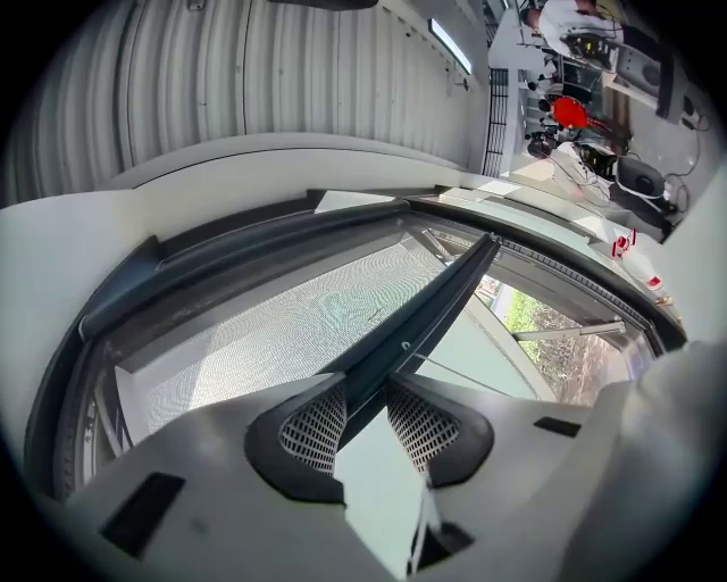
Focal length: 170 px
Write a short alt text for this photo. A fisheye view past a pair of gripper jaws toward an open window with a mesh screen.
Estimate the camera's range to pixel <526, 317>. 38.8 centimetres
Is it more than 20 centimetres from the camera to pixel <493, 376>? (yes/no) yes
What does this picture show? It shows a gripper's two fingers in front of a dark-framed window that is partly open, with a cluttered room off to one side.
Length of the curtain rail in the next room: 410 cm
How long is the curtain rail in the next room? 410 cm
Where along the depth axis is pixel <454, 281>, counting from the camera? 18.5 centimetres
What's the camera depth reading for pixel <367, 325>? 36.3 centimetres
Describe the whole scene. A wide, round fisheye view looks past two gripper fingers with black, grid-patterned pads toward a dark-framed window with a mesh screen and an open pane. Greenery shows outside through the opening. Pale ridged panelling or curtain fills the upper left, and a cluttered area with cables, dark equipment and a bright red item is at the upper right.
